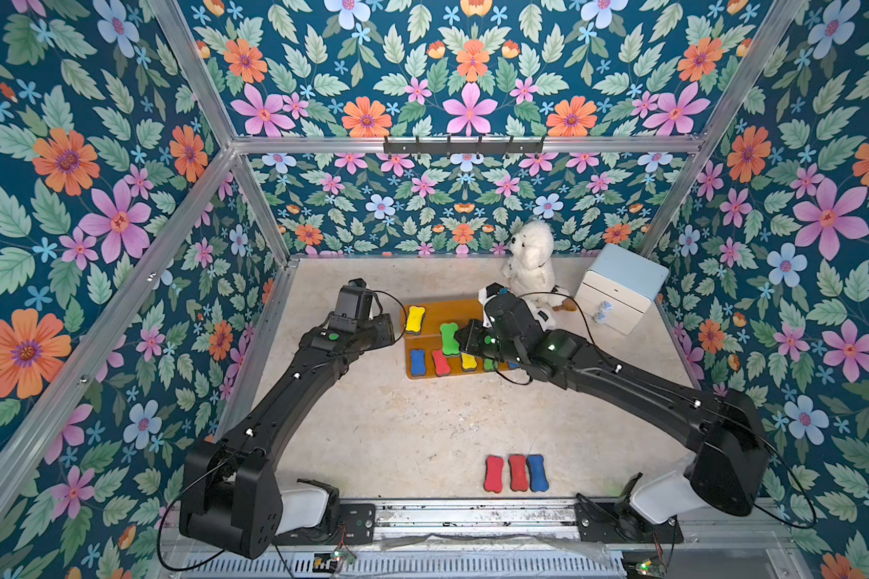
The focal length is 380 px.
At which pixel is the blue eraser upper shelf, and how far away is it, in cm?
(538, 480), 78.8 cm
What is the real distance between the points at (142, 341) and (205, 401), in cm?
24.2
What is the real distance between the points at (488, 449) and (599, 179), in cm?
78.0
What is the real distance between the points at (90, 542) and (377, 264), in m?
0.863
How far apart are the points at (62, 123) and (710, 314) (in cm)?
135.9
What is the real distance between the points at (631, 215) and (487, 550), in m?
0.979
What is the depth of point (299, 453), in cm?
84.8
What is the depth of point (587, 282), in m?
1.006
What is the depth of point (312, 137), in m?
0.957
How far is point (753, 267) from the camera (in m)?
0.832
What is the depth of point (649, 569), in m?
0.698
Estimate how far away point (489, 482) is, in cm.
80.6
